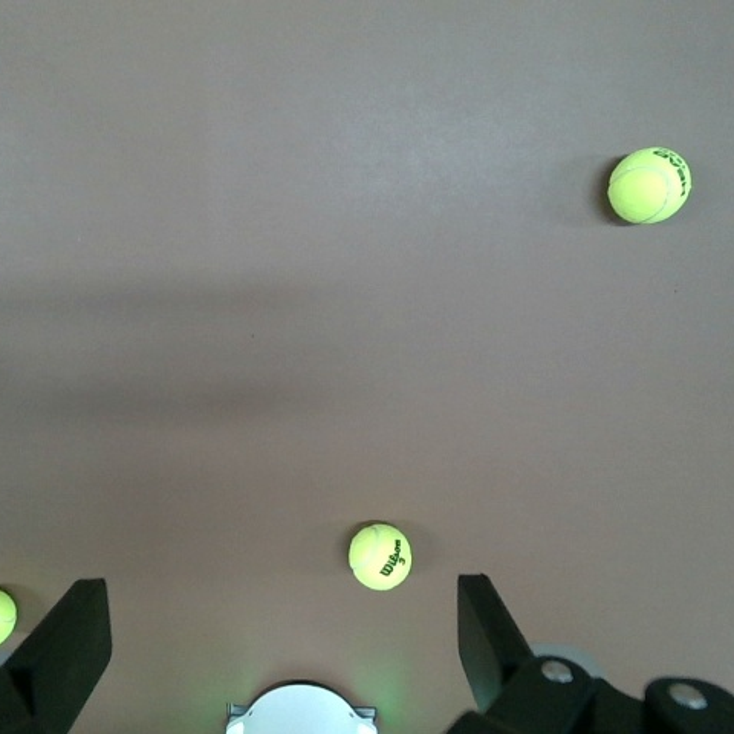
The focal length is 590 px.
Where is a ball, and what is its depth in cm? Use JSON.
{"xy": [650, 182], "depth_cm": 51.6}
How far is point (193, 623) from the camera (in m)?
0.714
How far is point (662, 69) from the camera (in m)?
0.541
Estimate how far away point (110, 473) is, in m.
0.663
